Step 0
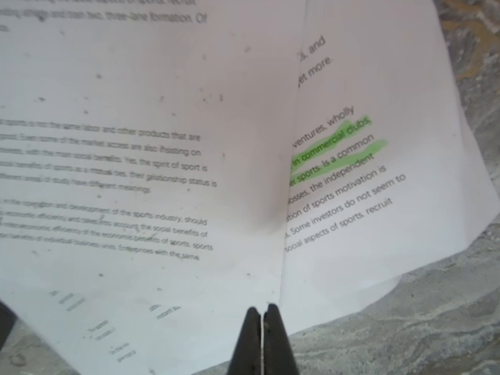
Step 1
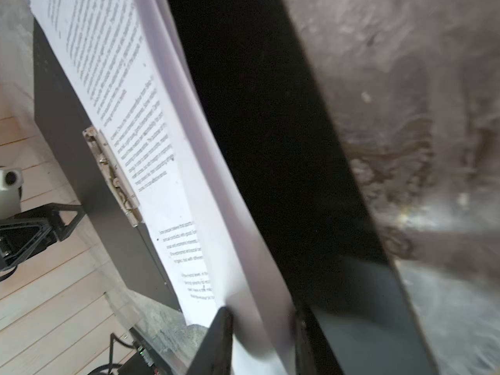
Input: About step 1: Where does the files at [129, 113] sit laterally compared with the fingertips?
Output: Left 82 mm
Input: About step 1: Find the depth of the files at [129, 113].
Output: ~170 mm
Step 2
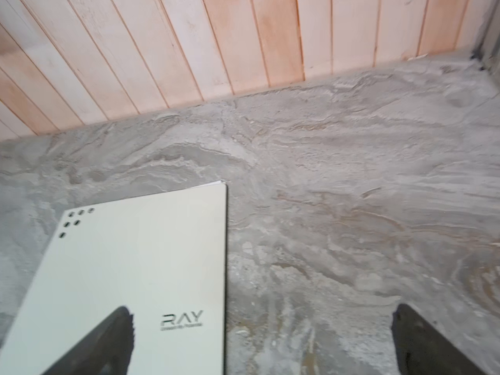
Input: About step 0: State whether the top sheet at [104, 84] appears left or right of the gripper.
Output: Left
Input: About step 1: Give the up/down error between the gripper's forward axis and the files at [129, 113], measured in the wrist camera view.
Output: Up 43 mm
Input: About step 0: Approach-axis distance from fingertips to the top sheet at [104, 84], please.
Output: ~56 mm
